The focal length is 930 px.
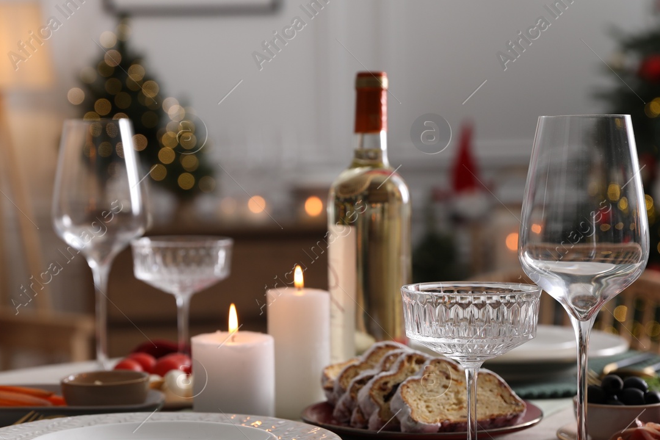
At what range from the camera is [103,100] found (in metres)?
3.42

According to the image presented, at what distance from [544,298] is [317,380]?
3.89 feet

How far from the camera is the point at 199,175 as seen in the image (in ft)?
11.5

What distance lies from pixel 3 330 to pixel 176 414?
185cm

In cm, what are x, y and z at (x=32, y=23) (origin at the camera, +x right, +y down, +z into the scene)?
(-101, -66, 315)

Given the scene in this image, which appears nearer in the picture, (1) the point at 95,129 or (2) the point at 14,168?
(1) the point at 95,129

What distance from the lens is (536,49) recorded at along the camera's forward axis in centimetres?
403

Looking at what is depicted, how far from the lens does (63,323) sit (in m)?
2.43

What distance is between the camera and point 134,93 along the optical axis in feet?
11.4

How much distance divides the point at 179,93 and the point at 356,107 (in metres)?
2.75

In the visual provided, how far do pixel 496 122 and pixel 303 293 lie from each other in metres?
3.04

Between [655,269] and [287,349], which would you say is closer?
[287,349]

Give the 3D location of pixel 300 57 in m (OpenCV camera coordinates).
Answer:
(-0.13, -0.68, 3.91)

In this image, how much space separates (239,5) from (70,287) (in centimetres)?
134

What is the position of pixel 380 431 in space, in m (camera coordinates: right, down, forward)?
(0.05, 0.21, 0.91)

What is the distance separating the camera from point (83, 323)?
244cm

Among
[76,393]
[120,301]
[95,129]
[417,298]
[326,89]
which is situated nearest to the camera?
[417,298]

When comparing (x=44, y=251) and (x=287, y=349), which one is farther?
(x=44, y=251)

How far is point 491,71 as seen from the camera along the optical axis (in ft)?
13.1

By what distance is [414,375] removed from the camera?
3.06 feet

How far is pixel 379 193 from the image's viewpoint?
115 centimetres

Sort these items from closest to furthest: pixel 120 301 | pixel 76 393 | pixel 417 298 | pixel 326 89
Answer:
pixel 417 298, pixel 76 393, pixel 120 301, pixel 326 89

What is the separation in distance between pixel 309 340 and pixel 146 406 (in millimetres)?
205
